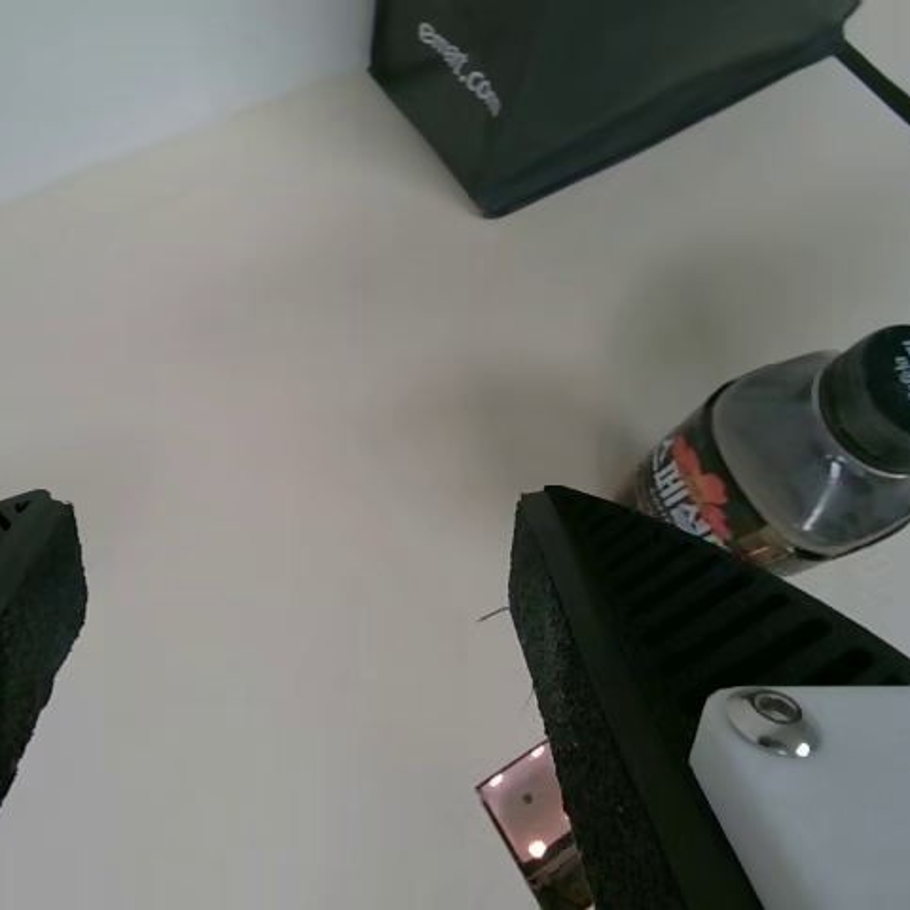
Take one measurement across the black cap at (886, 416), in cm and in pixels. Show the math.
Actual size ≈ 4.1 cm
Opposite edges: (886, 328), (886, 471)
Size in pixels = 471 − 328 = 143 px
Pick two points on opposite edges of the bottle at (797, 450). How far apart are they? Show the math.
Actual size ≈ 6.5 cm
Opposite edges: (767, 366), (836, 557)
Size in pixels = √((836 − 767)² + (557 − 366)²) = 203 px
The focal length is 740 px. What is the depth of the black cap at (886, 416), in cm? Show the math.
Depth = focal length × actual size / size in pixels = 740 × 4.1 / 143 = 21.2 cm
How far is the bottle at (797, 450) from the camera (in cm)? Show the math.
Depth = focal length × actual size / size in pixels = 740 × 6.5 / 203 = 23.7 cm
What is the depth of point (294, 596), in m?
0.33
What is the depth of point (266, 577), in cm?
33.6
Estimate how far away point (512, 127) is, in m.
0.37
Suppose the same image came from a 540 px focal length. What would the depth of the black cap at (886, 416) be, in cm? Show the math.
Depth = focal length × actual size / size in pixels = 540 × 4.1 / 143 = 15.5 cm
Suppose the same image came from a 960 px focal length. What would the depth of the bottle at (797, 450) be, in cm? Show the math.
Depth = focal length × actual size / size in pixels = 960 × 6.5 / 203 = 30.7 cm
